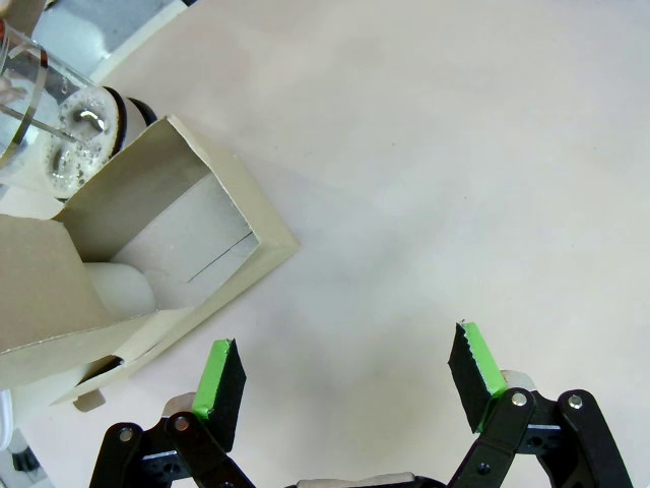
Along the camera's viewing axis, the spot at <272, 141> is 25.3 cm out.
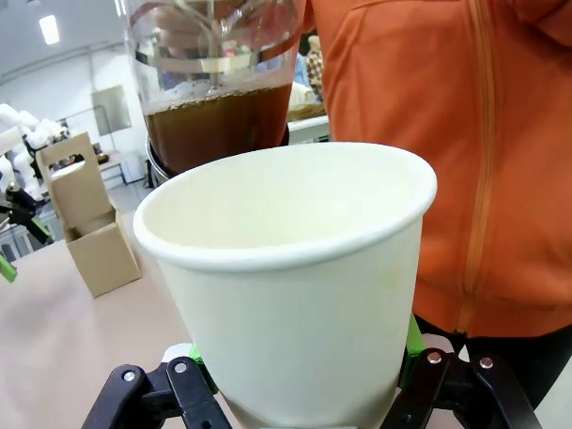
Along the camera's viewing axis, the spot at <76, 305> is 42.1 cm out.
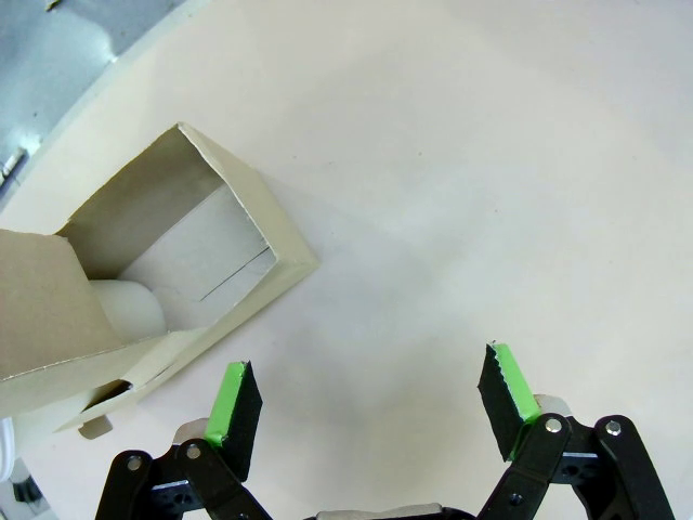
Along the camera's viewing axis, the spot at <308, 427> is 24.1 cm out.
